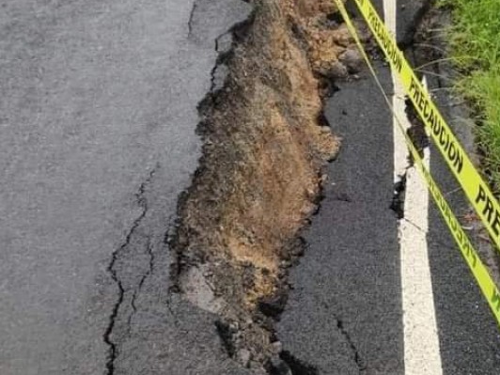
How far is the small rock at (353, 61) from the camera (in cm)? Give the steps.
Endpoints: (345, 50), (360, 72)
Actual size ≈ 20.5 cm
Size in pixels = √((360 - 345)² + (72 - 50)²) = 27 px
Focal length ≈ 690 px
Distance = focal length × actual size / size in pixels = 690 × 20.5 / 27 = 523.9 cm
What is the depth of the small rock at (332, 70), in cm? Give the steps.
Endpoints: (318, 74), (347, 68)
Actual size ≈ 21.8 cm
Size in pixels = √((347 - 318)² + (74 - 68)²) = 30 px
Distance = focal length × actual size / size in pixels = 690 × 21.8 / 30 = 501.4 cm
